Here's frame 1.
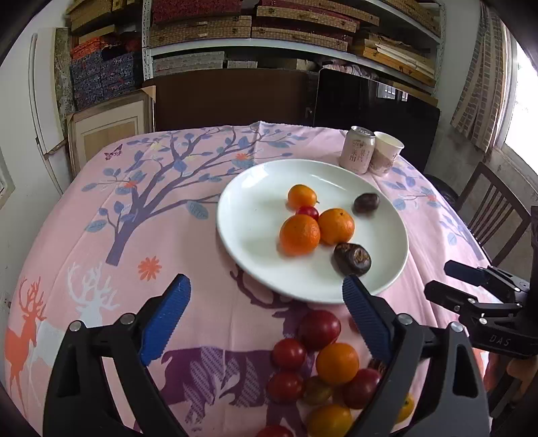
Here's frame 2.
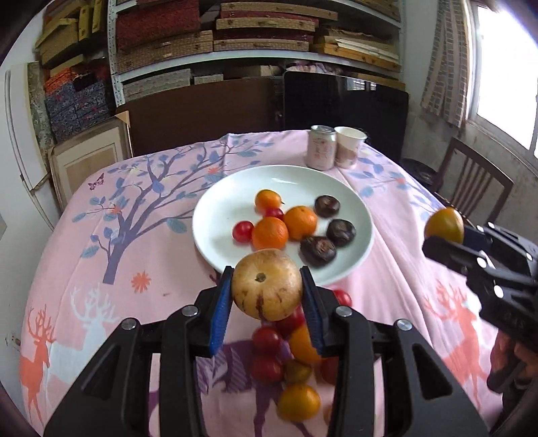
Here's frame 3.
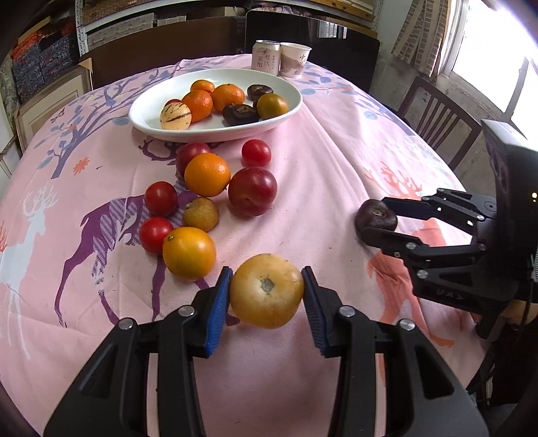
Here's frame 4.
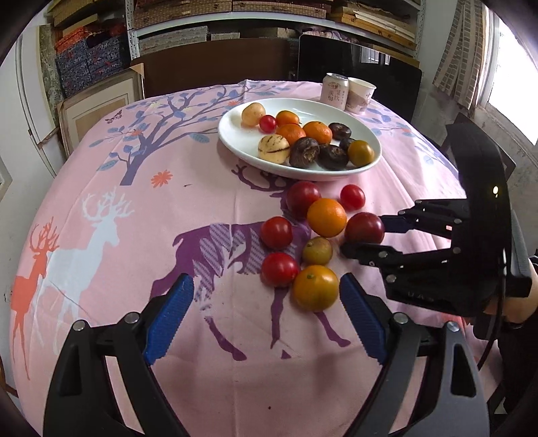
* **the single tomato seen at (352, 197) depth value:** 8.6 in
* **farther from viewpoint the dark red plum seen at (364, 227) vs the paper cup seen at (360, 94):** The paper cup
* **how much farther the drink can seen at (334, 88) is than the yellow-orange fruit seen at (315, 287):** 9.4 in
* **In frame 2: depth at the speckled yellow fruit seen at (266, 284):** 3.8 in
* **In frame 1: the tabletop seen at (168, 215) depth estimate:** 10.8 in
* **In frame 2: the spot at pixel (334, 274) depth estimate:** 8.9 in
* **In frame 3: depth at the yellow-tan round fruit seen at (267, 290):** 3.9 in
